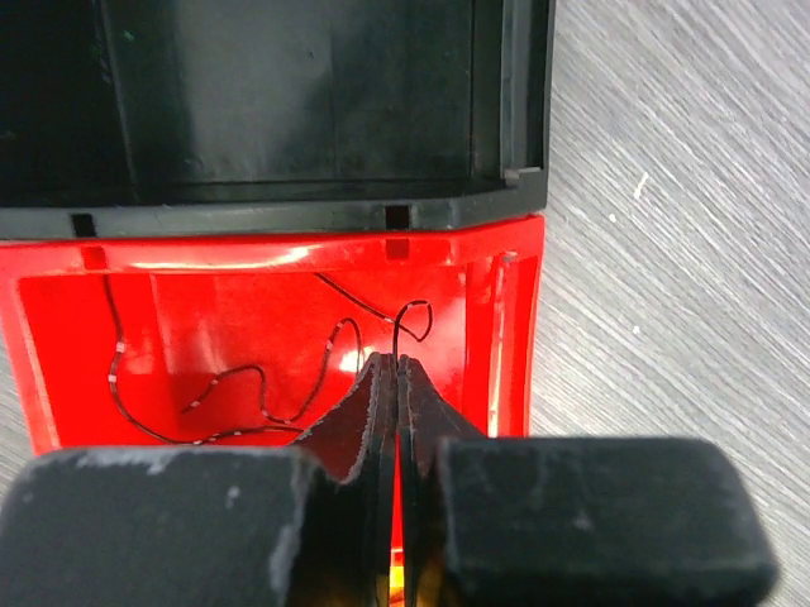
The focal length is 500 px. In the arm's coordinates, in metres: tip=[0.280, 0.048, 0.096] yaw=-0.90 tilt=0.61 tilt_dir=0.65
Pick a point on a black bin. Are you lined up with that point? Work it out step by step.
Black bin: at (158, 116)
Going straight down, the gripper lands at: (393, 300)
Offset right in the picture ≈ -0.096 m
Offset up in the picture ≈ 0.077 m
Picture right, in the arm's axes = (cos(yaw), sin(yaw)) = (cos(-0.90), sin(-0.90)) = (0.622, -0.783)
Picture up, in the arm's axes = (-sin(yaw), cos(yaw)) = (0.783, 0.622)
Move = offset right × picture right + offset up × picture up = -0.096 × (0.622, -0.783) + 0.077 × (0.783, 0.622) = (0.001, 0.123) m
Target = tip + move = (0.280, 0.048) + (0.001, 0.123) = (0.281, 0.171) m
Length of the move = √(0.001² + 0.123²) = 0.123 m
Lined up (within 0.02 m)? 0.123 ≥ 0.02, so no
